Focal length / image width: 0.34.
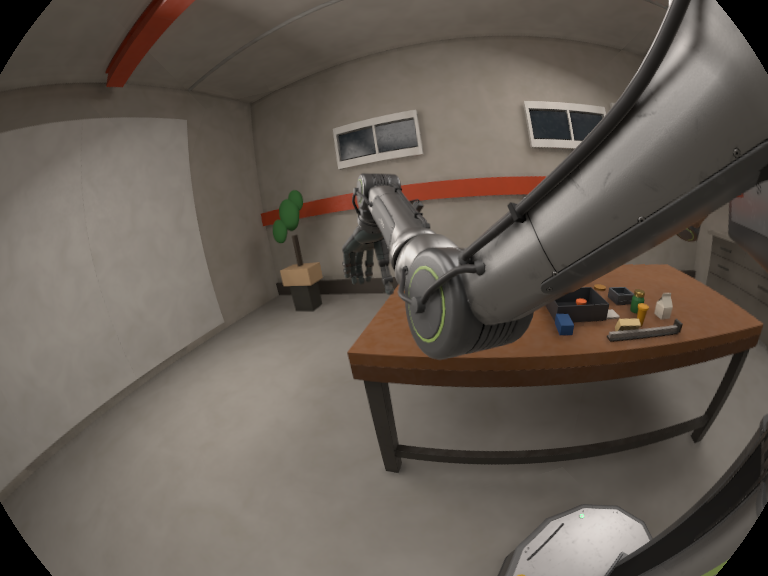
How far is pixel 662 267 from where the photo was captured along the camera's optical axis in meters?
1.092

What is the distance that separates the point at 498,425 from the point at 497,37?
13.640 ft

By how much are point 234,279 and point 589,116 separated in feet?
17.376

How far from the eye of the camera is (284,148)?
3.477m

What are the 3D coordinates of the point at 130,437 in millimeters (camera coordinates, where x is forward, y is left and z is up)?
(1191, 2074, -1223)

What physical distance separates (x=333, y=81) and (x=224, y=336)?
380.3 cm

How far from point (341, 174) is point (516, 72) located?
2.747m

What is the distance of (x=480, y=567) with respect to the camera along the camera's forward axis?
0.561 meters

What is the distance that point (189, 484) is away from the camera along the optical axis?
95.8 cm

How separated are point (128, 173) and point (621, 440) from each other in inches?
175.10

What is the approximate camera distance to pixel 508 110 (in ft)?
8.067

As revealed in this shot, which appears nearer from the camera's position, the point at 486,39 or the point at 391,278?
the point at 391,278

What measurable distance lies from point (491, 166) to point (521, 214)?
3255 mm

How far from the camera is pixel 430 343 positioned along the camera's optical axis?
0.230 metres

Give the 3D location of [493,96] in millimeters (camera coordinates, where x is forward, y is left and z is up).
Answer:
(2446, -1336, 2336)

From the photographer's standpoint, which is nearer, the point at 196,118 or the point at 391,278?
the point at 391,278

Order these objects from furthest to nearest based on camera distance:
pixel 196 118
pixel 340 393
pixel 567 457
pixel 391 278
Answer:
1. pixel 196 118
2. pixel 340 393
3. pixel 567 457
4. pixel 391 278

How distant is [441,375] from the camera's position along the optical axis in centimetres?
80.1

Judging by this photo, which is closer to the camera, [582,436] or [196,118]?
[582,436]

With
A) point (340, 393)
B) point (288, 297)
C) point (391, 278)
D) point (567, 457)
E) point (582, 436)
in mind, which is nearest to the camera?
point (391, 278)

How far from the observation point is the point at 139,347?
1935 millimetres

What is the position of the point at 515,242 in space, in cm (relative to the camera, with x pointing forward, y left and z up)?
(14.2, -7.8, 2.7)

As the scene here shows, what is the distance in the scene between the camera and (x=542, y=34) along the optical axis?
1.803 metres
